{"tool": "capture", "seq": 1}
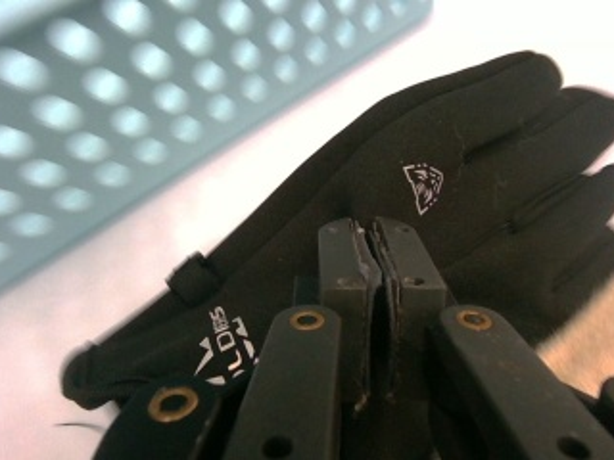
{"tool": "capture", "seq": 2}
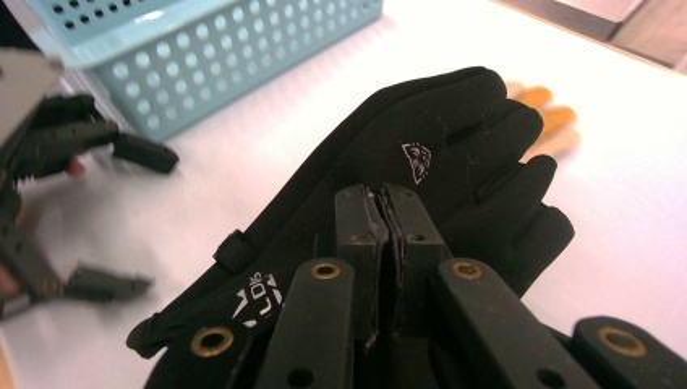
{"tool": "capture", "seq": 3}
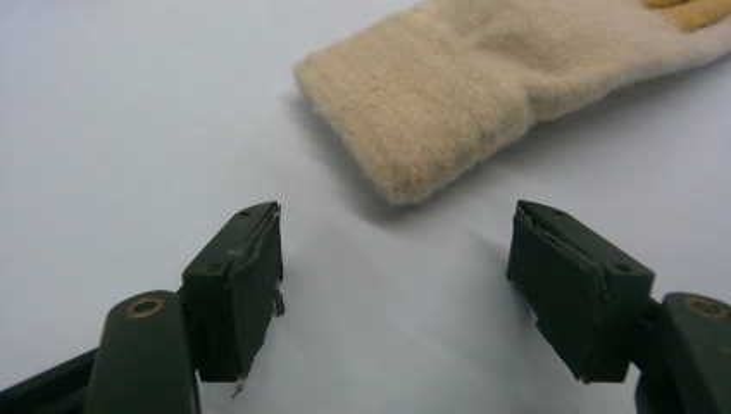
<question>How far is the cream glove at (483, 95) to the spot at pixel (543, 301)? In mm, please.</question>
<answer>59 mm</answer>
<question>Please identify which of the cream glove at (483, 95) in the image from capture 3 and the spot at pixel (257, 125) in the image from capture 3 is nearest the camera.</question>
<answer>the cream glove at (483, 95) in the image from capture 3</answer>
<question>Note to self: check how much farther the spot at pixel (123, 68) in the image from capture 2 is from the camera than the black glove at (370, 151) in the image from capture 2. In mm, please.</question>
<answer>99 mm</answer>
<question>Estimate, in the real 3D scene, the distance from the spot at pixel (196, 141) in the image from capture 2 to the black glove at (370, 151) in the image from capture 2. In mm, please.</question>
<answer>201 mm</answer>
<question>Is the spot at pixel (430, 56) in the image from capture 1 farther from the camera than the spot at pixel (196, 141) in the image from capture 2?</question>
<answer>no</answer>
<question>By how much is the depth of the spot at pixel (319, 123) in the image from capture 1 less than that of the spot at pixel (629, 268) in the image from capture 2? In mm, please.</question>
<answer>37 mm</answer>
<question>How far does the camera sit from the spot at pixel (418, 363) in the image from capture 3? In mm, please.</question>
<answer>94 mm</answer>
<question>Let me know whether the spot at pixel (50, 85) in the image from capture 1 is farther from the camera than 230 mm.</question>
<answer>no</answer>
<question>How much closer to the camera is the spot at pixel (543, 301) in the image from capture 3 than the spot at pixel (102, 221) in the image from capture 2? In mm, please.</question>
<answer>165 mm</answer>
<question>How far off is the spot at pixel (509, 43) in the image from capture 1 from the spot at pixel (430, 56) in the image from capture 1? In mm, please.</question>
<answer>37 mm</answer>
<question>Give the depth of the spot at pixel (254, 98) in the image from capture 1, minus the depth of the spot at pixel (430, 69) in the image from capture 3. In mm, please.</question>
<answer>54 mm</answer>
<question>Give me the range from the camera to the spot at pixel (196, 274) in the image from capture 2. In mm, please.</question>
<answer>219 mm</answer>
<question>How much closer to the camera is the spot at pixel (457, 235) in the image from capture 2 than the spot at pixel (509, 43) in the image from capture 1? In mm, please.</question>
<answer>48 mm</answer>
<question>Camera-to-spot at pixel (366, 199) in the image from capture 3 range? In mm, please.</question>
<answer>120 mm</answer>
